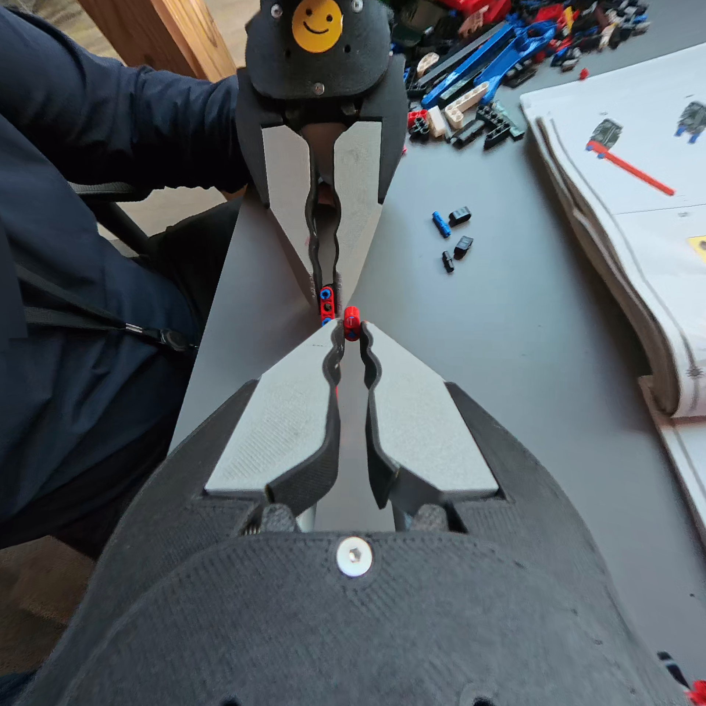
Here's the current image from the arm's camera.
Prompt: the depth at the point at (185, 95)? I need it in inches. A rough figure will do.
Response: 11 in

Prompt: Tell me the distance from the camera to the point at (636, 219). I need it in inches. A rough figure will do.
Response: 7 in

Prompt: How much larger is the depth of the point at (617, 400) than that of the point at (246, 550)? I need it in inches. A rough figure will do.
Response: 5 in

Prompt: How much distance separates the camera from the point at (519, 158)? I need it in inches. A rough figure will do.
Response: 9 in

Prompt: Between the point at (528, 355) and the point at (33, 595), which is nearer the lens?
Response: the point at (528, 355)

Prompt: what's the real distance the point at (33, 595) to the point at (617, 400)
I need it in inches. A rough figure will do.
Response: 63 in

